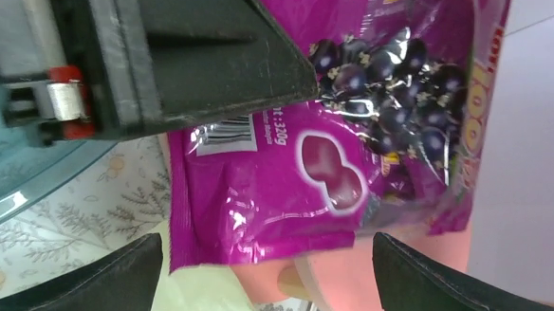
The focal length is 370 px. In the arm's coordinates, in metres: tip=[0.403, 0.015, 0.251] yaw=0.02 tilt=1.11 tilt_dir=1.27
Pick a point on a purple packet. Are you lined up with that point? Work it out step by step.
Purple packet: pixel (286, 181)
Going straight down, the gripper lands at: (266, 242)
Offset right in the image ≈ -0.001 m
Offset up in the image ≈ 0.022 m
Image right, in the arm's axes = (cos(yaw), sin(yaw)) = (cos(0.02), sin(0.02)) = (1.000, 0.020)
Image up, in the arm's axes = (-sin(yaw), cos(yaw)) = (-0.020, 1.000)
Move = offset right × image right + offset up × image up = -0.001 × (1.000, 0.020) + 0.022 × (-0.020, 1.000) = (-0.001, 0.022) m
Goal = tip + move = (0.403, 0.015) + (-0.001, 0.022) = (0.402, 0.037) m
Distance to move = √((-0.001)² + 0.022²) = 0.022 m
Lined up (within 0.02 m)? 0.022 ≥ 0.02, so no
